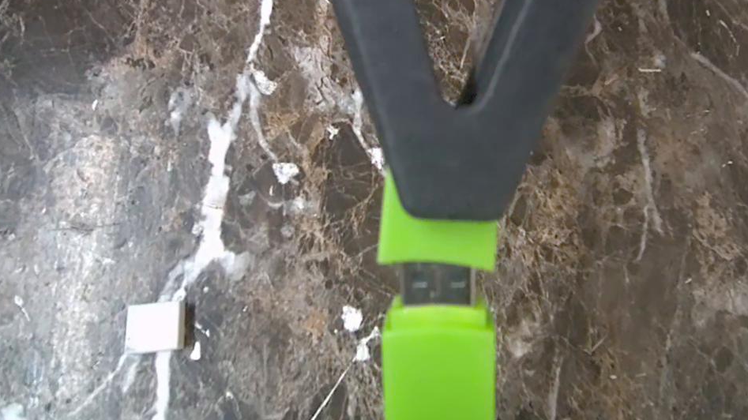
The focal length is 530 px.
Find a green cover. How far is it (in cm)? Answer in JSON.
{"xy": [436, 242], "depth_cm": 8.1}
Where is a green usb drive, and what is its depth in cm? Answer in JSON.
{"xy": [436, 408], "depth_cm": 8.9}
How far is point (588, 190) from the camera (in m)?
0.246
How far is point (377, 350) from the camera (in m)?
0.209
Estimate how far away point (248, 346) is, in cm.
20.2
